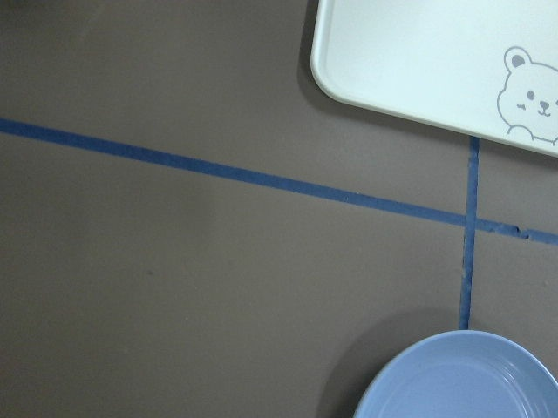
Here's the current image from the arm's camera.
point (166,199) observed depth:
30 cm
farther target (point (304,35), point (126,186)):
point (304,35)
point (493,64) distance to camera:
37 cm
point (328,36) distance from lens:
34 cm
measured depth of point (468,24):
38 cm
